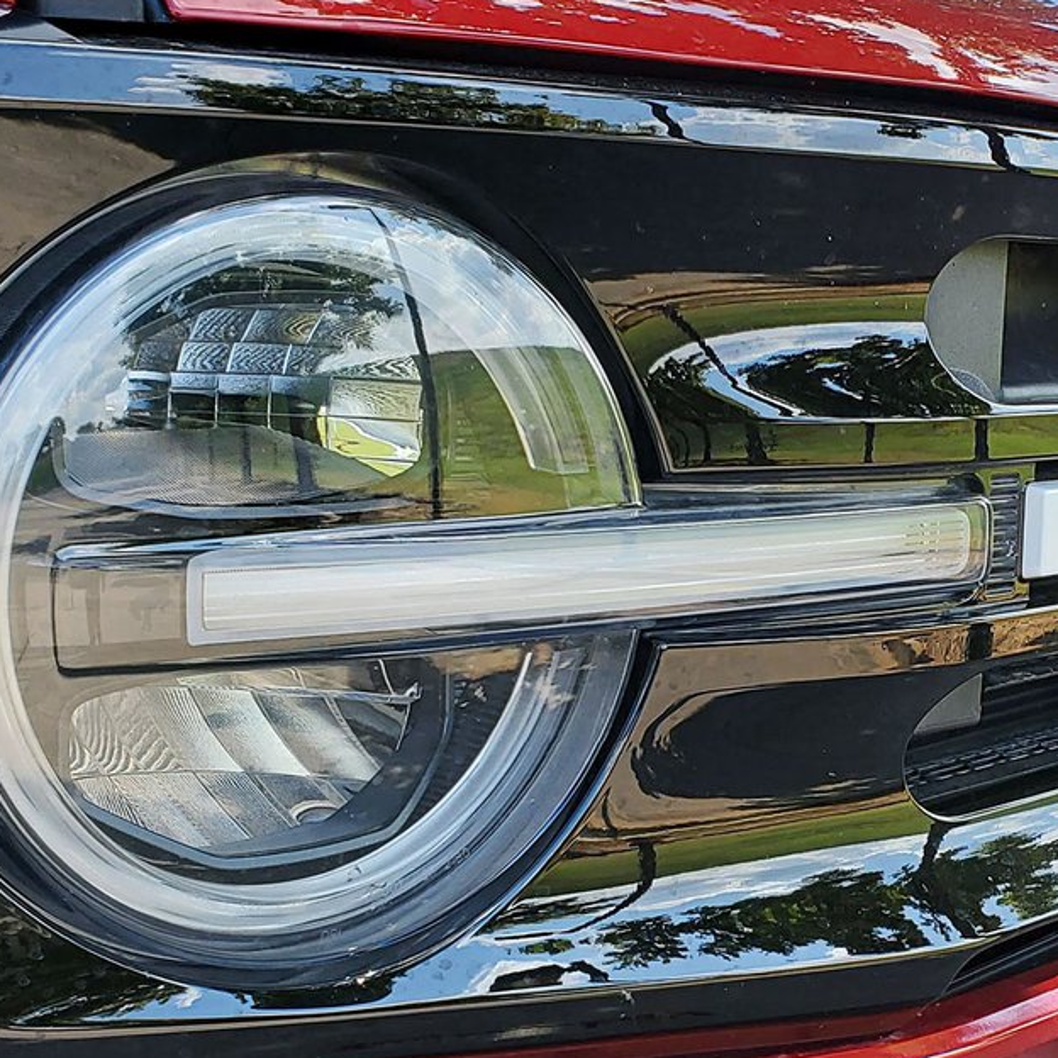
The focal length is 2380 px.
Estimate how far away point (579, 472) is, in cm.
76.1
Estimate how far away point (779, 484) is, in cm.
79.9
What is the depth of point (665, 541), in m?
0.775
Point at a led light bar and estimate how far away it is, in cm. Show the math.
Position in the image: (573, 570)
Edges: (189, 597), (985, 543)
Apparent size = √((985 - 189)² + (597 - 543)²) = 798 px
Actual size ≈ 25.4 cm
Distance = focal length · actual size / apparent size = 2380 · 25.4 / 798 = 75.8 cm
